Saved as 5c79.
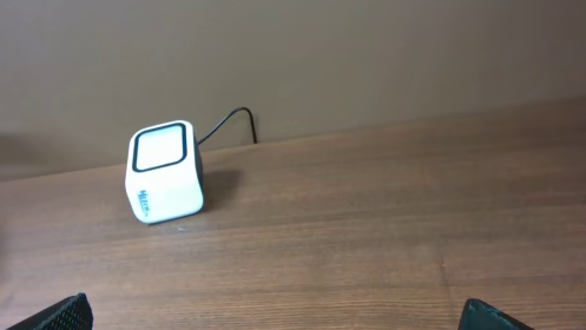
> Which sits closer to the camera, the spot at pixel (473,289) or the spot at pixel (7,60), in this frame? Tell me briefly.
It looks like the spot at pixel (473,289) is nearer.
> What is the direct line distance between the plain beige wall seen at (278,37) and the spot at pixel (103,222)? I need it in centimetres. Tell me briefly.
Estimated: 35.6 cm.
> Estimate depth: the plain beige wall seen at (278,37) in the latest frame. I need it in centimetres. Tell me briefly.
Looks like 55.7 cm.
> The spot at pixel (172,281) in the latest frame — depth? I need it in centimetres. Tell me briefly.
Estimated at 37.1 cm.
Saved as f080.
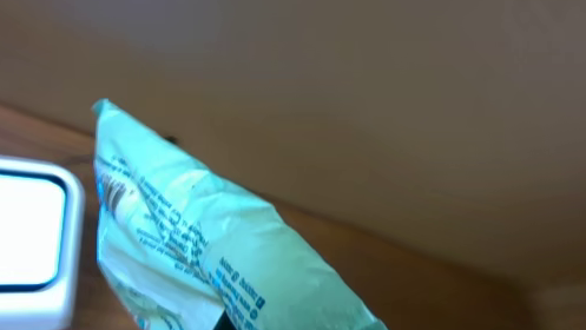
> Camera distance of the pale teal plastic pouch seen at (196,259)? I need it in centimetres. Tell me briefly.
Around 8.8 cm.
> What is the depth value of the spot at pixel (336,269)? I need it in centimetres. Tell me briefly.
Estimated at 49.2 cm.
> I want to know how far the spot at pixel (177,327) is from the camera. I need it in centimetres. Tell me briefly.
I'd estimate 10.9 cm.
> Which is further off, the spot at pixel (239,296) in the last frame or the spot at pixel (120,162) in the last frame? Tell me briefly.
I'd go with the spot at pixel (120,162) in the last frame.
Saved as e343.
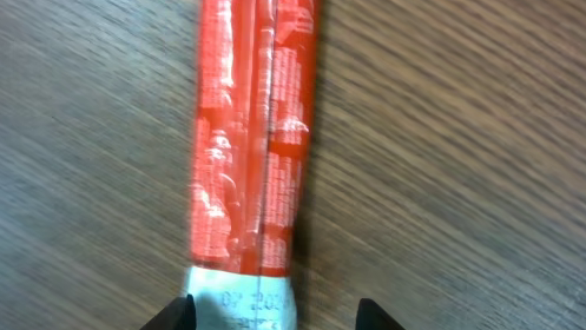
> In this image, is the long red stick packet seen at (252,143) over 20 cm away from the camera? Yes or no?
No
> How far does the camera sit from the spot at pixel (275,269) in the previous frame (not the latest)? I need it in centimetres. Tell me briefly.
Around 7.9 cm.
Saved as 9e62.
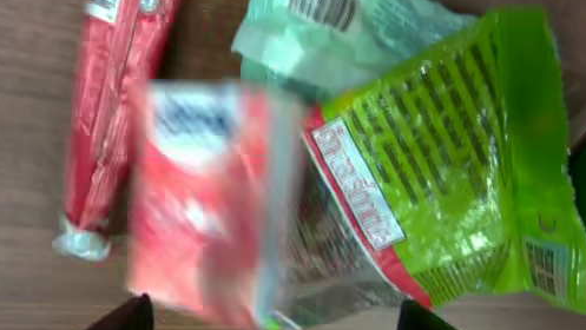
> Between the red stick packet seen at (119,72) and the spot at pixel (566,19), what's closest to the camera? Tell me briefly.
The red stick packet seen at (119,72) is nearer.
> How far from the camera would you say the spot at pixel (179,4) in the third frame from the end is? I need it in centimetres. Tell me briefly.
25.9 cm or so.
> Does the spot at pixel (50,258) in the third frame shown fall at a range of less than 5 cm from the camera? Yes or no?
No
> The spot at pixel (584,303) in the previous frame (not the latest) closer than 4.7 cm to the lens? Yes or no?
No
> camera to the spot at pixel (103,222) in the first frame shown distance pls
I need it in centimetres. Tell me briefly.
Somewhere near 50.0 cm.
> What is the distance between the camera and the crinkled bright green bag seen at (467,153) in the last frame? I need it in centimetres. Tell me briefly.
Roughly 12.5 cm from the viewpoint.
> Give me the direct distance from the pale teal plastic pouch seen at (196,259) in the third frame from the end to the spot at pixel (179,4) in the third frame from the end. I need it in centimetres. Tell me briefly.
About 22.2 cm, straight-line.
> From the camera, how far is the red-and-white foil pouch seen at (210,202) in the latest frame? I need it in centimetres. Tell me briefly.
Roughly 11.7 cm.
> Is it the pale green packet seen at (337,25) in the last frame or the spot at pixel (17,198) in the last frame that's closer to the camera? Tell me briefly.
Pretty sure it's the pale green packet seen at (337,25) in the last frame.
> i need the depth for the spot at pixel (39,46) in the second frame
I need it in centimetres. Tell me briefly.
Looks like 30.0 cm.
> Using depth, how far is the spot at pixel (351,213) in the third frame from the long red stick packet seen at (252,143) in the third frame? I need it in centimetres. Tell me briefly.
3.4 cm or so.
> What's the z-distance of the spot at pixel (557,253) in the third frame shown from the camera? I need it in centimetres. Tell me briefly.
About 10.7 cm.
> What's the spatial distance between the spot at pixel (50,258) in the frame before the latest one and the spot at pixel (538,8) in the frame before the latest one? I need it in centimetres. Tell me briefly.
My estimate is 15.1 cm.
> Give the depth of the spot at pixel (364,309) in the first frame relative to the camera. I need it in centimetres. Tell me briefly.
30.3 cm.
